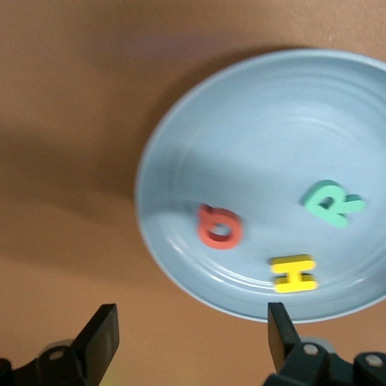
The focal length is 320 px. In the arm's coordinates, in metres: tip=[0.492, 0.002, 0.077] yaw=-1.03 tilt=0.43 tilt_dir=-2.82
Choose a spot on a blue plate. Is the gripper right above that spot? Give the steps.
Blue plate: pixel (301, 106)
Going straight down, the gripper lands at: (206, 232)
Gap right in the picture ≈ 0.055 m
Gap up in the picture ≈ 0.088 m
Picture right, in the arm's axes = (cos(yaw), sin(yaw)) = (cos(-1.03), sin(-1.03)) = (0.515, -0.857)
Picture up, in the arm's axes = (-sin(yaw), cos(yaw)) = (0.857, 0.515)
Move = gap right * picture right + gap up * picture up = 0.055 * (0.515, -0.857) + 0.088 * (0.857, 0.515) = (0.104, -0.002) m
Target = tip + move = (0.492, 0.002) + (0.104, -0.002) = (0.596, 0.000) m
Length of the move = sqrt(0.104^2 + (-0.002)^2) = 0.104 m
Lined up (within 0.02 m)? 0.104 >= 0.02, so no
